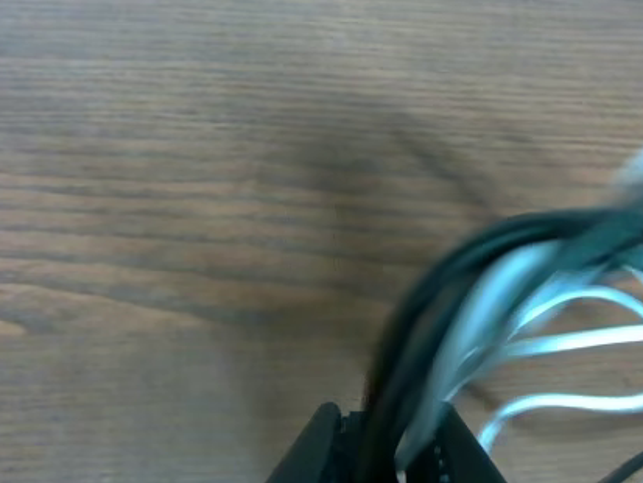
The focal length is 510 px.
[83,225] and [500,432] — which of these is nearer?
[500,432]

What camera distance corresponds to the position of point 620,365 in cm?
21.1

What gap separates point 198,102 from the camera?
0.871 feet

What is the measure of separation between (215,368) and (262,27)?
18.3 cm

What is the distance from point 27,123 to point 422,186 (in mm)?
192

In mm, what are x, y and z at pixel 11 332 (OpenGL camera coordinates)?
(-125, -37, -222)

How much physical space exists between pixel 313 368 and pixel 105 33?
0.207 m

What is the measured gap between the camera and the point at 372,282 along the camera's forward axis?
0.228 metres

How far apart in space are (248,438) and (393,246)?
0.337 ft

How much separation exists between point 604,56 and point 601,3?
0.043 m

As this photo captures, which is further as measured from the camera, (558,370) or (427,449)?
(558,370)

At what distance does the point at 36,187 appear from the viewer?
0.247 m

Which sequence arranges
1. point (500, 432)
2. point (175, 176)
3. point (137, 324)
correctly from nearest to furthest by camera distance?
point (500, 432)
point (137, 324)
point (175, 176)

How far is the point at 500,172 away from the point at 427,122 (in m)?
0.046

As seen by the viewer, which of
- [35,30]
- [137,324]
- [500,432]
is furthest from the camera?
[35,30]

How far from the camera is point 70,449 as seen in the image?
0.204 m

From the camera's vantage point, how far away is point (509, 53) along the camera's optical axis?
0.279 m

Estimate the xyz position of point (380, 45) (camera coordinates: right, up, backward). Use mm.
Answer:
(33, 108, -280)

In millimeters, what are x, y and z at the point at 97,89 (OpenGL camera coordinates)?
(-110, 75, -268)

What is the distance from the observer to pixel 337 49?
0.279 metres

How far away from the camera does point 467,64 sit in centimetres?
27.5

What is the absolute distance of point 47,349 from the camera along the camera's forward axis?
21.9 centimetres
